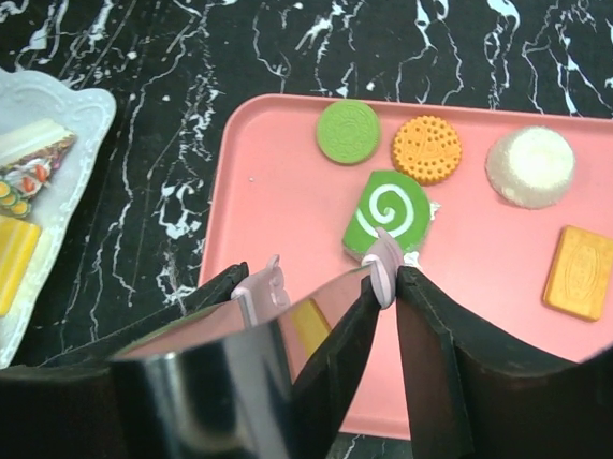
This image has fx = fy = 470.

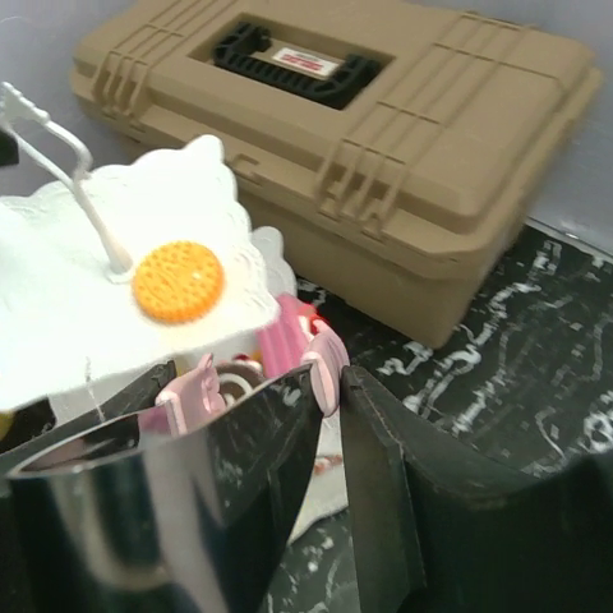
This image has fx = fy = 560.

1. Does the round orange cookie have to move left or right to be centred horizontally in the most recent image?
Right.
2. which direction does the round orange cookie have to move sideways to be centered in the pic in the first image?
Left.
